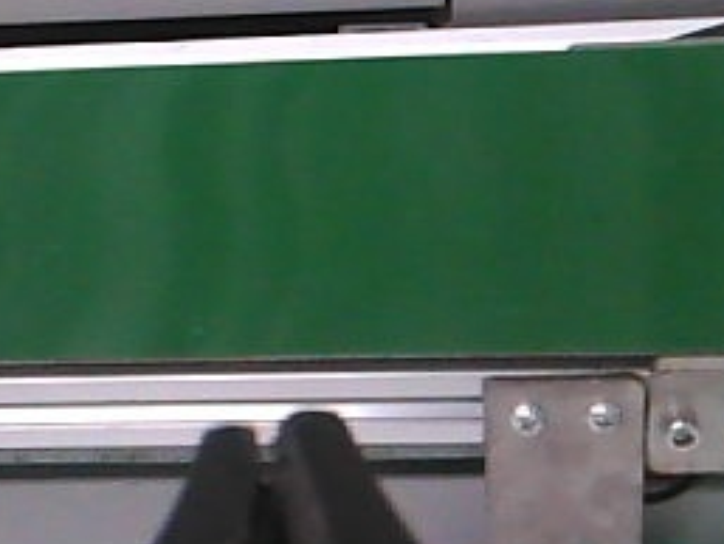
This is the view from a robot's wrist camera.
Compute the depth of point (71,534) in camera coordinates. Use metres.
0.369

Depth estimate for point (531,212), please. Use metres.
0.352

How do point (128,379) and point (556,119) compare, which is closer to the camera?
point (128,379)

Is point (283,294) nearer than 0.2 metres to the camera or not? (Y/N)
N

